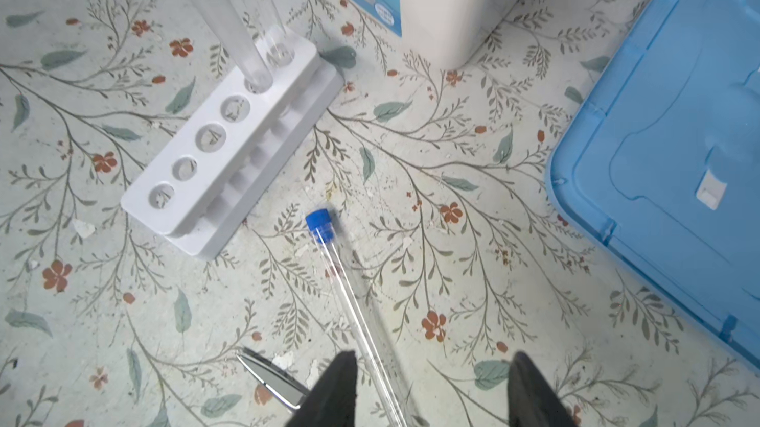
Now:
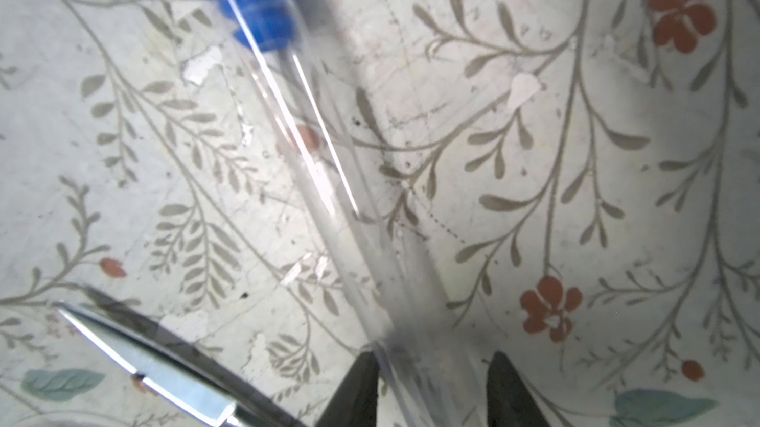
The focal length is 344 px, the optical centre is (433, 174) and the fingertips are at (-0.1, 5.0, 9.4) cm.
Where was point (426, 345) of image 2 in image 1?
[385, 353]
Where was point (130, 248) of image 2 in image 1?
[265, 325]
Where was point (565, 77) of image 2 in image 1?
[419, 235]
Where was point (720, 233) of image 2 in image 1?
[490, 282]
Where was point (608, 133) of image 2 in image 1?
[438, 251]
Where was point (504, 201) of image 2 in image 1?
[407, 282]
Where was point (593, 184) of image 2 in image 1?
[438, 270]
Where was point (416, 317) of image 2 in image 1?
[380, 340]
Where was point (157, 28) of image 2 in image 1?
[288, 241]
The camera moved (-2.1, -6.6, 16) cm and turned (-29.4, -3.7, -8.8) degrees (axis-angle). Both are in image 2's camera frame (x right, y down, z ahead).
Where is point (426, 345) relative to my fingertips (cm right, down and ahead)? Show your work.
Match in image 1: (385, 353)
Lens distortion: small
Without the rotation = (385, 353) rotated by (29.4, 3.7, 8.8) degrees = (401, 156)
Shift in y = 156 − 345 = -189 px
Pixels from centre = 156 − 174 = -18 px
Depth = (focal length × move down − pixels from centre × move ahead) / shift = (344 × (-6.6) − (-18) × 16) / (-189) = (-2270.4 − (-288)) / (-189) = -1982.4 / (-189) = 10.5 cm
Right of the camera ≈ -0.2 cm
Down from the camera ≈ 4.9 cm
From the fingertips = (right, down, depth) − fingertips = (-0.2, 4.9, 10.5) − (-0.1, 5.0, 9.4) = (-0.1, -0.1, 1.1) cm
Would closing now pinch that exact spot? maybe
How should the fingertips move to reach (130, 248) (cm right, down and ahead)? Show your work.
Match in image 1: (265, 325)
Lens distortion: small
Without the rotation = (265, 325) rotated by (29.4, 3.7, 8.8) degrees = (295, 116)
Shift in x = 295 − 130 = 165 px
Pixels from centre = 295 − 433 = -138 px
Depth = (focal length × move right − pixels from centre × move ahead) / shift = (344 × (-2.1) − (-138) × 16) / 165 = (-722.4 − (-2208)) / 165 = 1485.6 / 165 = 9.0 cm
Right of the camera = (x − centre x) × depth / focal length = (130 − 433) × 9.0 / 344 = -7.9 cm
Down from the camera = (y − centre y) × depth / focal length = (248 − 174) × 9.0 / 344 = 1.9 cm
From the fingertips = (right, down, depth) − fingertips = (-7.9, 1.9, 9.0) − (-0.1, 5.0, 9.4) = (-7.8, -3.1, -0.4) cm
Would closing now pinch that exact spot? no
